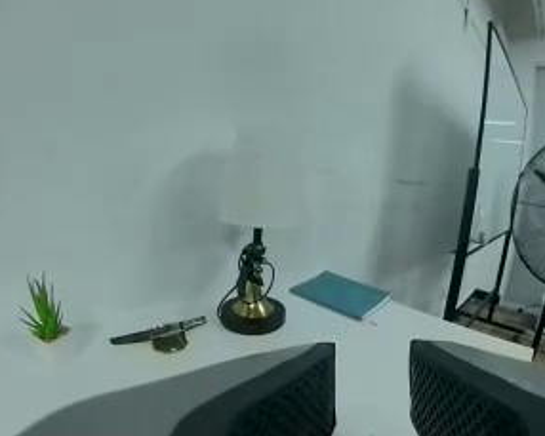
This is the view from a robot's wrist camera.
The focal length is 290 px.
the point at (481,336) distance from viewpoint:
504 millimetres
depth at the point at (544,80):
1543 millimetres
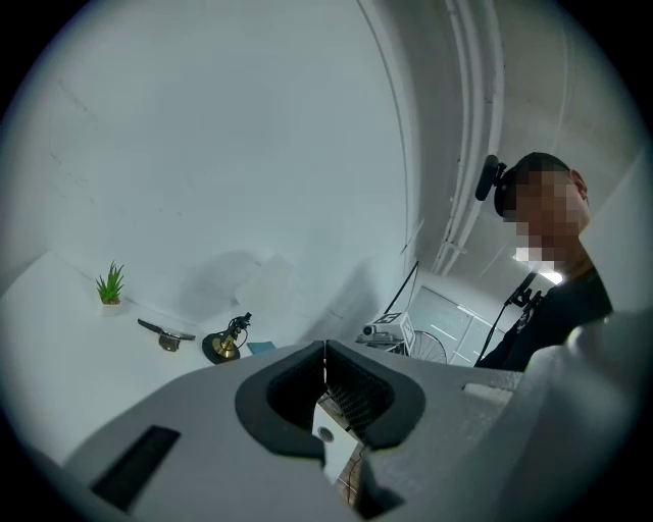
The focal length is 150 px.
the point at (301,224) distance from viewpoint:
574 millimetres
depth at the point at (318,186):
554 millimetres
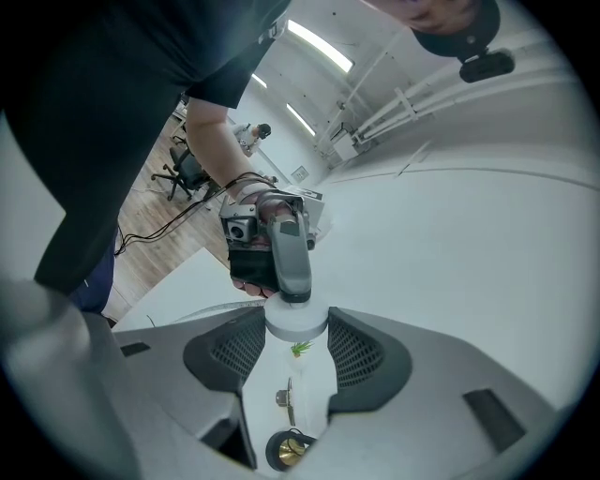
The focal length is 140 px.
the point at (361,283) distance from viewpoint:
634 millimetres
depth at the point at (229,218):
176 millimetres
